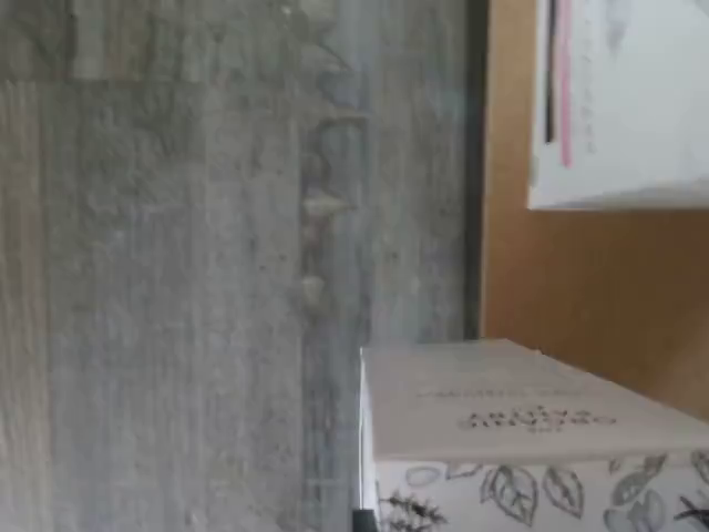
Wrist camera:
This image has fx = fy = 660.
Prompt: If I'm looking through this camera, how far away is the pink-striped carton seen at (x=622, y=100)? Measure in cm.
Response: 19.8

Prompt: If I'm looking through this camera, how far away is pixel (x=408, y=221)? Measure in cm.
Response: 38.4

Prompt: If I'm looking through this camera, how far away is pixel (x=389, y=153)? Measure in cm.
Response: 38.1

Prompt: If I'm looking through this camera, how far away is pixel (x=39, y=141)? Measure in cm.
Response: 37.5

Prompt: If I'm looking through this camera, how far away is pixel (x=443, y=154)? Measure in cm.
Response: 38.2

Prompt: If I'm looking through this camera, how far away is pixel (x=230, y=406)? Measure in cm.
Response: 38.7

